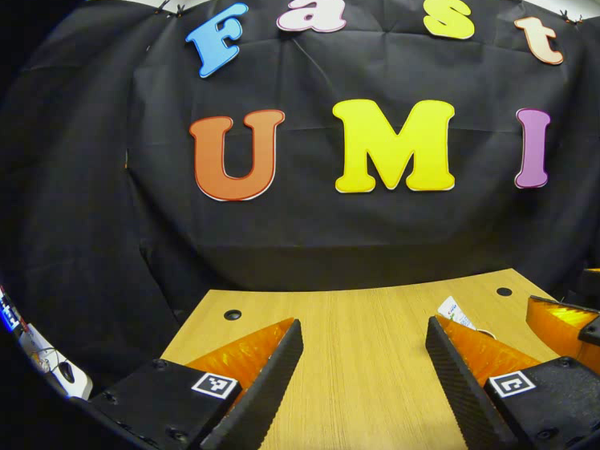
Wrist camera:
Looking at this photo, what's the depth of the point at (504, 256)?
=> 62.8 cm
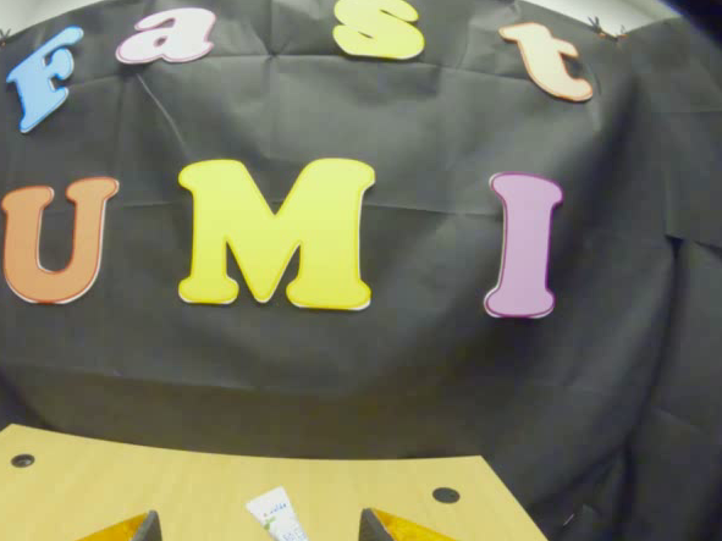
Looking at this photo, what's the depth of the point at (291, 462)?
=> 67.6 cm
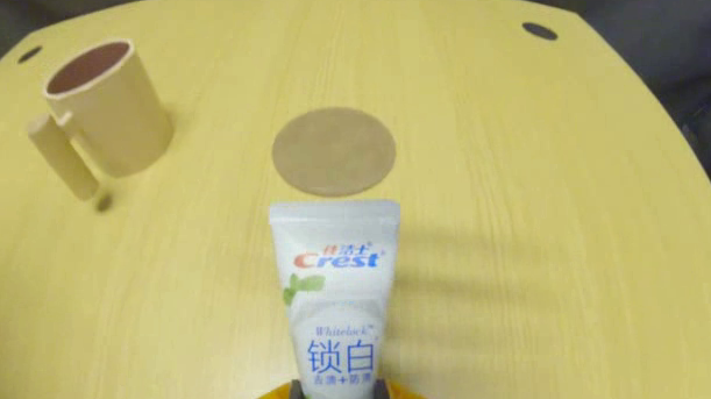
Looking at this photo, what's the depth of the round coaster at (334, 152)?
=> 27.1 cm
